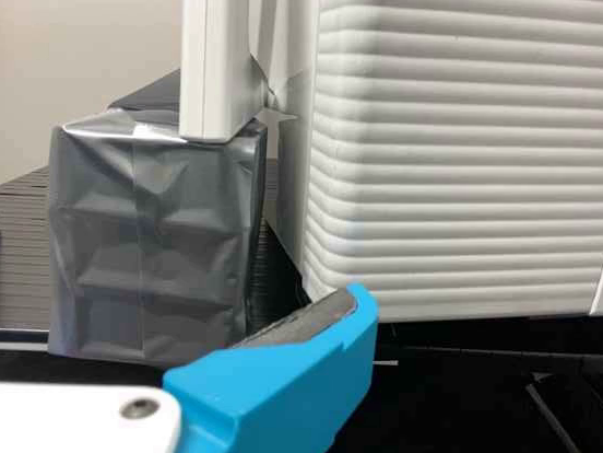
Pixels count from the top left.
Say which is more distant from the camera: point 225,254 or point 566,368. Point 566,368 is deeper.
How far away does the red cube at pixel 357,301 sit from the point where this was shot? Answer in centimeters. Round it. I can't answer that: there isn't a red cube in the photo.
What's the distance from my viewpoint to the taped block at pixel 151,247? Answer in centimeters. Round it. Somewhere near 21 centimetres.
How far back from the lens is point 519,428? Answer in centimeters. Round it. Estimated at 33 centimetres.
